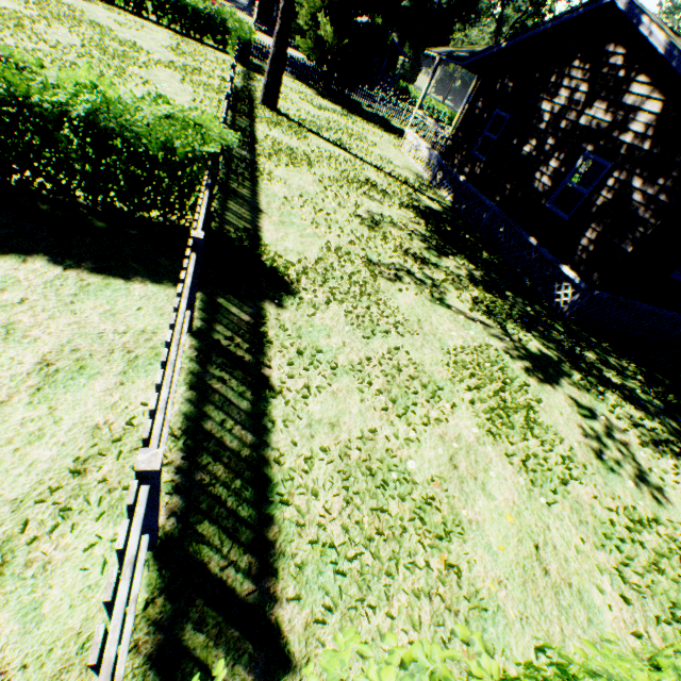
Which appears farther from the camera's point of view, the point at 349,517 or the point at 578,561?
the point at 578,561

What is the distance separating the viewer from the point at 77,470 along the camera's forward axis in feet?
9.42

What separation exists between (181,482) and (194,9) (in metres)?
29.7

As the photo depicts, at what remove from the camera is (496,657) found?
3023mm

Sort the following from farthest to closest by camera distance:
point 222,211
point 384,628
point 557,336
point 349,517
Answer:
1. point 557,336
2. point 222,211
3. point 349,517
4. point 384,628

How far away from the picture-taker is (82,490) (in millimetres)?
2820

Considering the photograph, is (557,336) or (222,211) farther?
(557,336)

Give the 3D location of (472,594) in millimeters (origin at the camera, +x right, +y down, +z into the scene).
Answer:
(1299, 2488, 3338)

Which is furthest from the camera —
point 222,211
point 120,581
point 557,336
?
point 557,336

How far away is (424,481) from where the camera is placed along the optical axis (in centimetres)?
403

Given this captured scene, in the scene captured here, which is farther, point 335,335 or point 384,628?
point 335,335

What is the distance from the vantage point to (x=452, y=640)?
9.84 feet

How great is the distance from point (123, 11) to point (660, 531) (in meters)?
32.1

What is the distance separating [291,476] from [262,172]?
8646mm

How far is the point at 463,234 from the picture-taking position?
11969 millimetres

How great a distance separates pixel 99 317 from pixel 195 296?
1.20 meters

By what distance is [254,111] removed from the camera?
14156 mm

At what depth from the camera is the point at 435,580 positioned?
3307 millimetres

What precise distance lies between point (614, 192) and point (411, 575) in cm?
1027

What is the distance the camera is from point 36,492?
8.87ft

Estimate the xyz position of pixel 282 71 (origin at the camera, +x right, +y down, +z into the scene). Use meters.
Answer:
(-2.47, -11.44, 14.49)

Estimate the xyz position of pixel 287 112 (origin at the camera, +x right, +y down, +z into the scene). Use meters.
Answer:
(-2.53, -10.94, 16.33)

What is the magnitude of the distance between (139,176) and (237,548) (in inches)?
195
